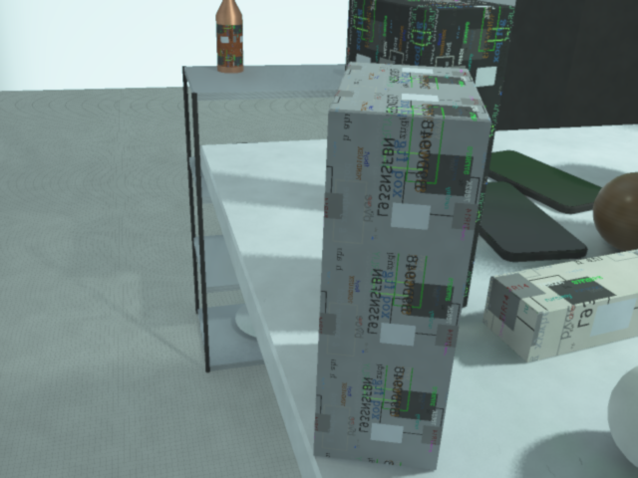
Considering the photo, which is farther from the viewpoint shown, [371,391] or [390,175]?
[371,391]

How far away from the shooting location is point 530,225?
55.7cm

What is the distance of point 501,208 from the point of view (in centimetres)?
58.9

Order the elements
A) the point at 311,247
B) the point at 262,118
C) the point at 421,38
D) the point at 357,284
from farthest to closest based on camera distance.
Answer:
the point at 262,118 > the point at 311,247 > the point at 421,38 > the point at 357,284

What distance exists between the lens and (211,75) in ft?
5.11

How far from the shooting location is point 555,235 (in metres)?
0.54

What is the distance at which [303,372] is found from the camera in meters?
0.38

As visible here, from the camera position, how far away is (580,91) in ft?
6.65

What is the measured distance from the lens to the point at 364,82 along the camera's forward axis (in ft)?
0.93

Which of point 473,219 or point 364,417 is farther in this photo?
point 364,417

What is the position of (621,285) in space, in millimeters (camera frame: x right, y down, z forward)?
(194, 30, 409)

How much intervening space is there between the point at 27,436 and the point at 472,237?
1.50 meters

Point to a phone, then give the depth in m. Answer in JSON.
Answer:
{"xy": [543, 182], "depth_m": 0.655}

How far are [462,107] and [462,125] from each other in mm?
17

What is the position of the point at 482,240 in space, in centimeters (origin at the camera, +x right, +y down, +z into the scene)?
(14.0, 0.1, 54.6)

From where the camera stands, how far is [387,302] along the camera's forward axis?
27.2 centimetres

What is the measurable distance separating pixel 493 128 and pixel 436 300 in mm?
163

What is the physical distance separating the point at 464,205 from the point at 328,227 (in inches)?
2.15
